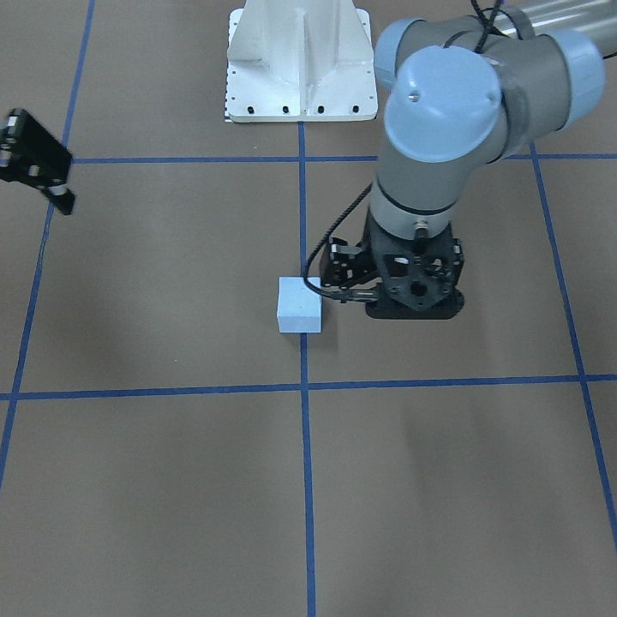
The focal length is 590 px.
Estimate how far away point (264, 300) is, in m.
0.881
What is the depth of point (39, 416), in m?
0.801
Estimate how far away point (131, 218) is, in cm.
93.1
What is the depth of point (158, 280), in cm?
89.1
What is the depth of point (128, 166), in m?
0.971
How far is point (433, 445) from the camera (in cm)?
81.1
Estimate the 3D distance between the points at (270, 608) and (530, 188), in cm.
75.0
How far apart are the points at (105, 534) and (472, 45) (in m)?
0.695
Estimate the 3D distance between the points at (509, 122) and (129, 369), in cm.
62.3
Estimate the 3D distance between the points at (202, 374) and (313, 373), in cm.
15.7
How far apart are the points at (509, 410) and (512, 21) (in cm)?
50.0
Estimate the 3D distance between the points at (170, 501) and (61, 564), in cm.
14.5
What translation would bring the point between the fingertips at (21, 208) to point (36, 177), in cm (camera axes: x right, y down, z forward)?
4.3, -1.5, -5.8
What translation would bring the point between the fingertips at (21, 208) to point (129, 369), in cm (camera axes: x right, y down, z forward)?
-1.2, 17.4, 30.1
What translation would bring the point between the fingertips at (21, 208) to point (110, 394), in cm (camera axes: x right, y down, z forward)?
-3.2, 20.7, 28.2
